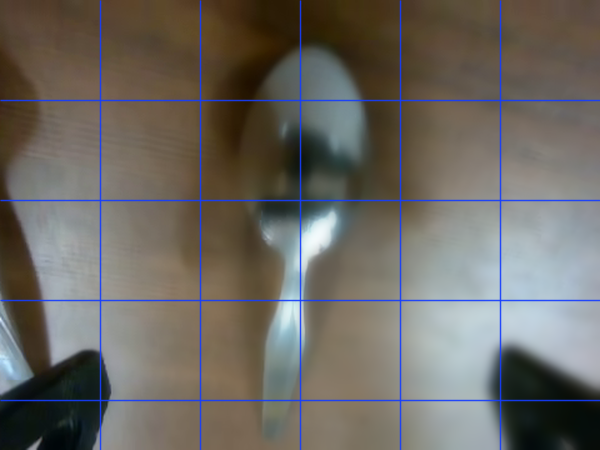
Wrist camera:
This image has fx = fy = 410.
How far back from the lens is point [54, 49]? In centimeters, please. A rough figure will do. about 8 cm
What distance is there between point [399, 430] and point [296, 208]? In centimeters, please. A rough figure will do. about 12 cm
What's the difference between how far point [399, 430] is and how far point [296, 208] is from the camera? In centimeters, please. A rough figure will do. about 7 cm
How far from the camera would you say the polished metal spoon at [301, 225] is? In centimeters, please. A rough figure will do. about 8 cm
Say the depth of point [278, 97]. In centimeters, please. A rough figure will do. about 8 cm
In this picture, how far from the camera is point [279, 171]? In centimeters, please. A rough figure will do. about 8 cm
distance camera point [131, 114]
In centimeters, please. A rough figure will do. about 9 cm
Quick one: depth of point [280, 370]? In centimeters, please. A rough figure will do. about 13 cm
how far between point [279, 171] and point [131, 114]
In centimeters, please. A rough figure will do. about 4 cm
